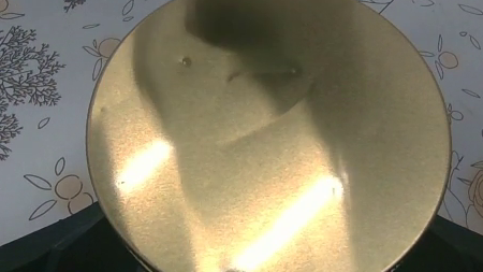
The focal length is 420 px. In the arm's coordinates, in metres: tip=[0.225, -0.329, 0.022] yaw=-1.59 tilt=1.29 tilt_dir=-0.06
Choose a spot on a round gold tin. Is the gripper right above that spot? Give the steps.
Round gold tin: pixel (268, 145)
Spot straight below the gripper: (260, 195)
Gap right in the picture ≈ -0.006 m
Gap up in the picture ≈ -0.007 m (measured parallel to the ground, though from here the point appears above the landing spot)
Picture right, in the arm's axes = (cos(yaw), sin(yaw)) = (cos(-1.59), sin(-1.59)) = (-0.019, -1.000)
Picture up, in the arm's axes = (-sin(yaw), cos(yaw)) = (1.000, -0.019)
Move = gap right · picture right + gap up · picture up = -0.006 · (-0.019, -1.000) + (-0.007) · (1.000, -0.019) = (-0.007, 0.006) m
Target = tip + move = (0.225, -0.329) + (-0.007, 0.006) = (0.218, -0.323) m
Distance to move = √((-0.007)² + 0.006²) = 0.009 m
Lined up (within 0.02 m)? 0.009 < 0.02, so yes
